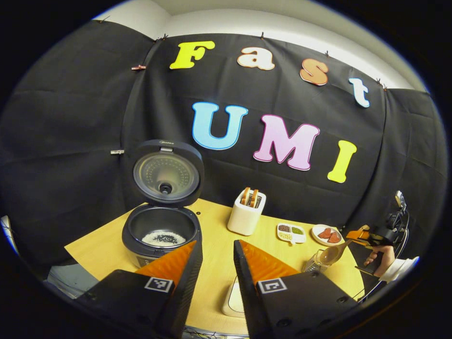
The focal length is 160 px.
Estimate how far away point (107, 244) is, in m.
0.38
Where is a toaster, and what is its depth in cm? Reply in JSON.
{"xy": [246, 212], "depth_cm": 61.0}
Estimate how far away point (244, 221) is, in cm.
62.4
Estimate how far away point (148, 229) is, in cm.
45.0
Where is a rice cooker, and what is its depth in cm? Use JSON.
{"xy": [162, 222], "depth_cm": 48.1}
